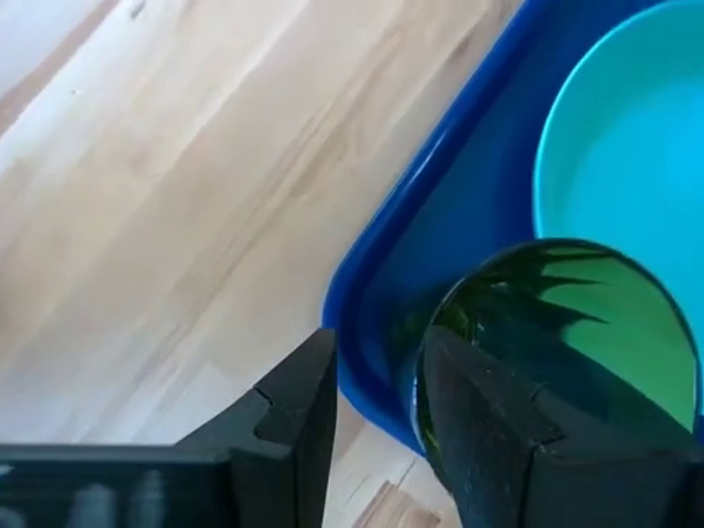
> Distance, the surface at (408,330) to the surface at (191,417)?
The distance is about 14.3 cm.
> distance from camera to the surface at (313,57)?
Its depth is about 30.1 cm.
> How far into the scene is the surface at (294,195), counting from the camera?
It's roughly 29.7 cm from the lens.
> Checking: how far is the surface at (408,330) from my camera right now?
30.1 cm, roughly.
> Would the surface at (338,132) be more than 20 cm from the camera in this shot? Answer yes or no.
yes
